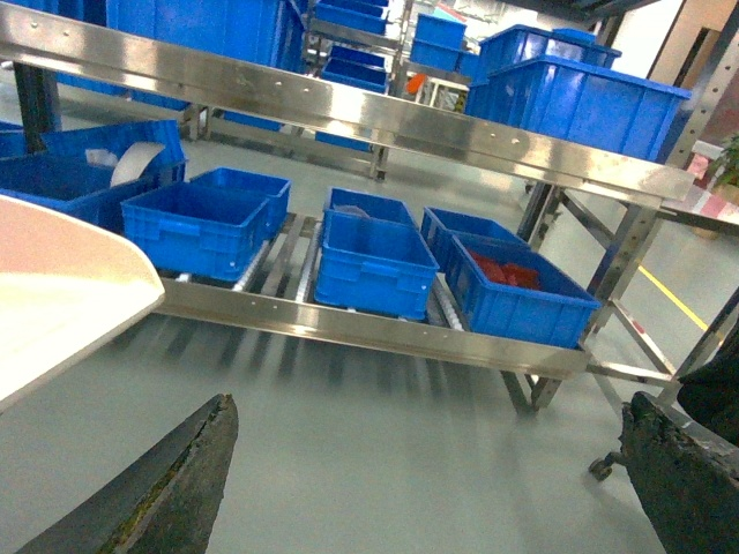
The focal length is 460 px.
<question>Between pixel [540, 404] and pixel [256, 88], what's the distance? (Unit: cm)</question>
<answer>138.8 centimetres</answer>
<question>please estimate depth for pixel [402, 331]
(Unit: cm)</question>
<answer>130.5 centimetres</answer>
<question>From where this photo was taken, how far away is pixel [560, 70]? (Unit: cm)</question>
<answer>102.6 centimetres</answer>
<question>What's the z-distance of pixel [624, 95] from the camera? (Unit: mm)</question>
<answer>1055 millimetres</answer>
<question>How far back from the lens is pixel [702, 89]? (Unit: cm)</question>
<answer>114.4 centimetres</answer>
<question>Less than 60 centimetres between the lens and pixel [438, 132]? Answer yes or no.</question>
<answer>No</answer>
